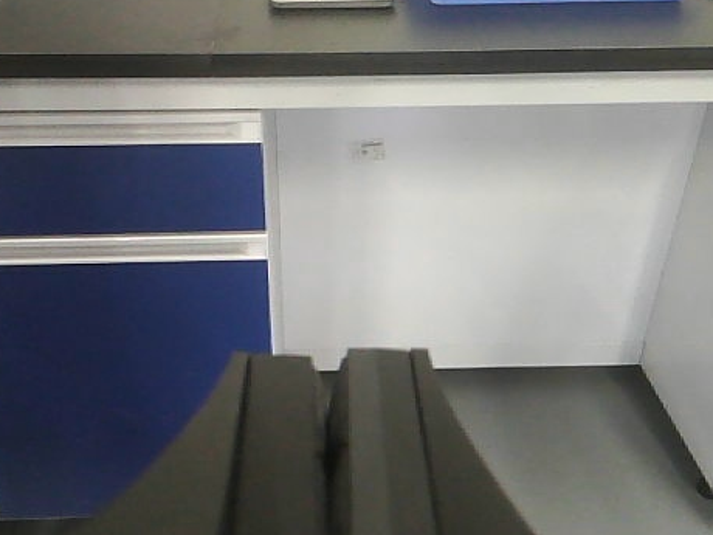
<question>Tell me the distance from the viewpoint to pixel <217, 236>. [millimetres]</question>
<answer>About 833 millimetres.</answer>
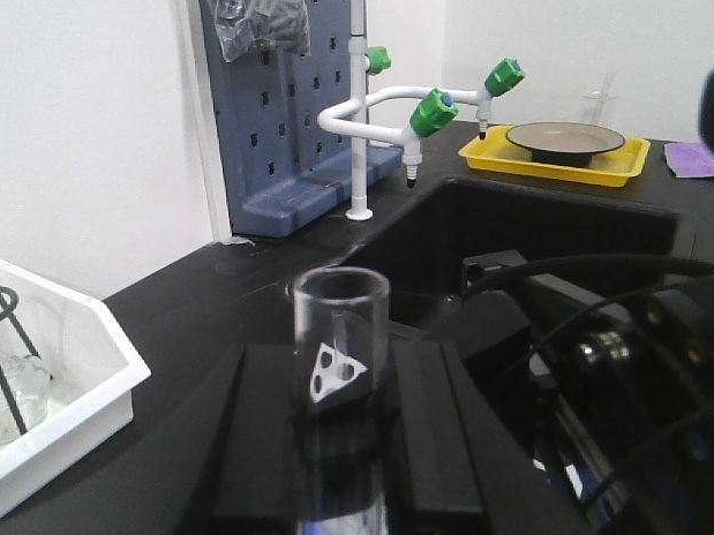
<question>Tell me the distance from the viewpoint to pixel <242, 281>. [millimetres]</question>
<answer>About 759 millimetres.</answer>
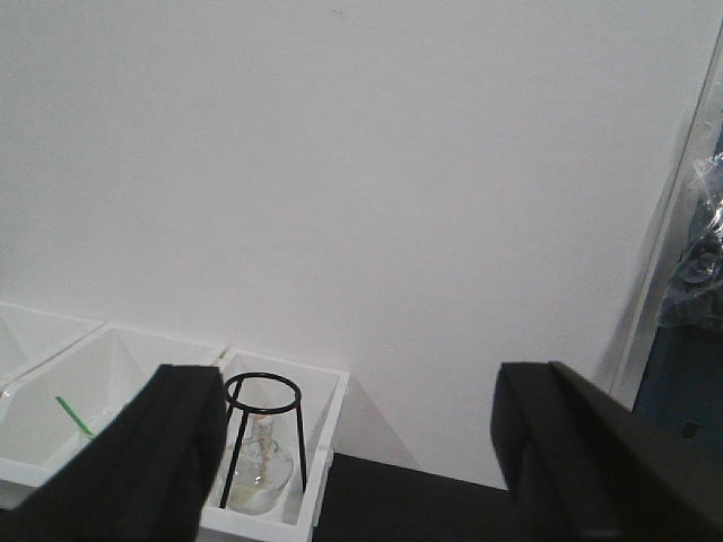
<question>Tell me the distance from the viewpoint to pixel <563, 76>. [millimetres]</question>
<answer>About 608 millimetres.</answer>
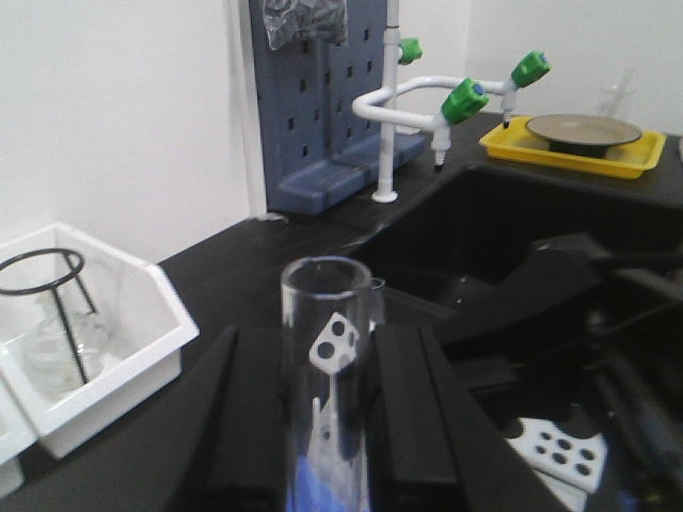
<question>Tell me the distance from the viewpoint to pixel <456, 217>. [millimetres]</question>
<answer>About 1047 millimetres.</answer>
